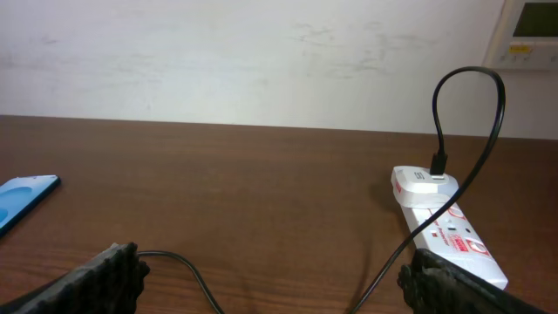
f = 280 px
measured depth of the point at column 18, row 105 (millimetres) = 670
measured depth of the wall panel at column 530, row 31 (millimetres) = 483
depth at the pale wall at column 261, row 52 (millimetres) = 559
